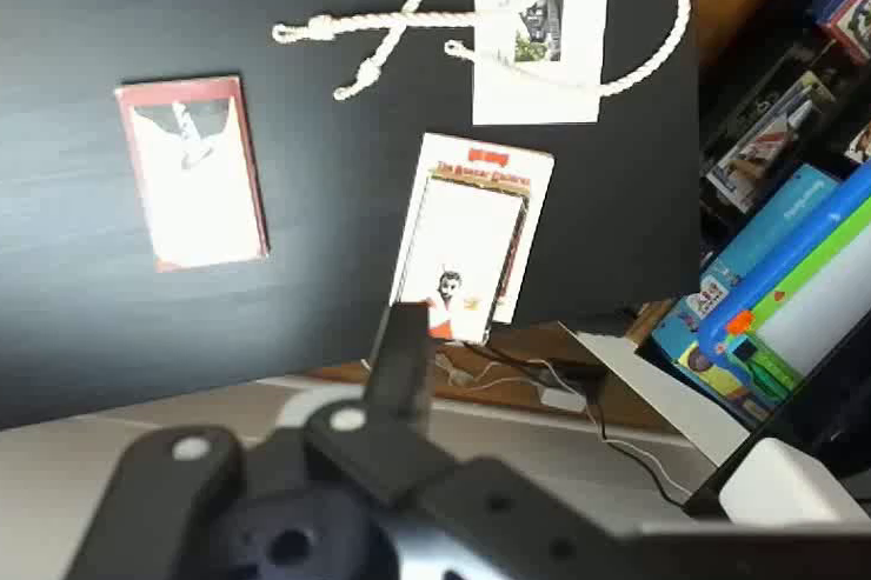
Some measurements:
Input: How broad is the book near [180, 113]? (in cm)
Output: 11.1 centimetres
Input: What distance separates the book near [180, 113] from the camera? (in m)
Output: 0.805 metres
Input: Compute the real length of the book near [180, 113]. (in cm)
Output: 18.5 centimetres
